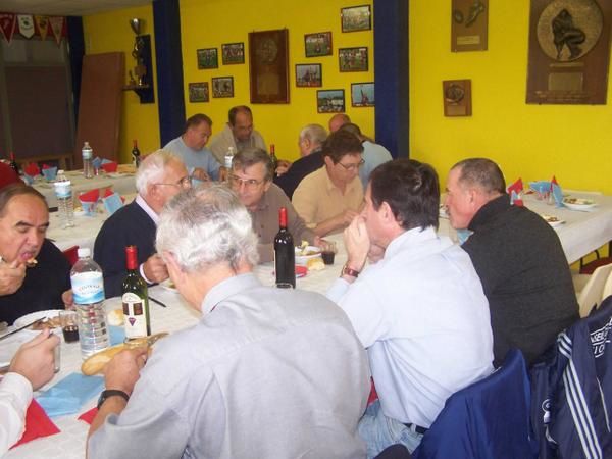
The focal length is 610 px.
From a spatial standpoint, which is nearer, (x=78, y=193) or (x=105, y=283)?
(x=105, y=283)

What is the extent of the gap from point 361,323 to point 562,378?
2.33 ft

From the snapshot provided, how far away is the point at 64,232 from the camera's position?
148 inches

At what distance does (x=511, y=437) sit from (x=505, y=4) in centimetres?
428

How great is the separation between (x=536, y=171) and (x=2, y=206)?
4186 mm

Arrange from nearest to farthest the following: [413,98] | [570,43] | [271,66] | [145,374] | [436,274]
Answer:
[145,374] < [436,274] < [570,43] < [413,98] < [271,66]

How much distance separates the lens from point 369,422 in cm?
192

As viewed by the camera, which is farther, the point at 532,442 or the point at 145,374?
the point at 532,442

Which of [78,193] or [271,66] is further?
[271,66]

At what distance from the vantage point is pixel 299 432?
4.11ft

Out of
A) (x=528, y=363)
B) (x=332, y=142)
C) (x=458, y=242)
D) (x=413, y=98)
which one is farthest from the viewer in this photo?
(x=413, y=98)

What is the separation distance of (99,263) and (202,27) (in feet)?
17.9

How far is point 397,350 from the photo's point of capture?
5.82 feet

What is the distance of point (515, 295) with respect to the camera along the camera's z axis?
235 centimetres

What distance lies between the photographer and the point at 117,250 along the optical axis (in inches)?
104

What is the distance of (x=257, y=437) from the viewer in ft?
3.96

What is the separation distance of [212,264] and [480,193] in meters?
1.75

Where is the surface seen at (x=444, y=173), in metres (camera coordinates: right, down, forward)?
(1.28, -0.51, 5.68)

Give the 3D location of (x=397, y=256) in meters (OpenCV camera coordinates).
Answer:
(0.26, 0.08, 1.78)

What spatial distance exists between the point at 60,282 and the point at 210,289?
4.56ft

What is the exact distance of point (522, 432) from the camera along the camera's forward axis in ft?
5.55

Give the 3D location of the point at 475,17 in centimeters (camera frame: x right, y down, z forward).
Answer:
(143, -178, 516)

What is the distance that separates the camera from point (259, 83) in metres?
6.98
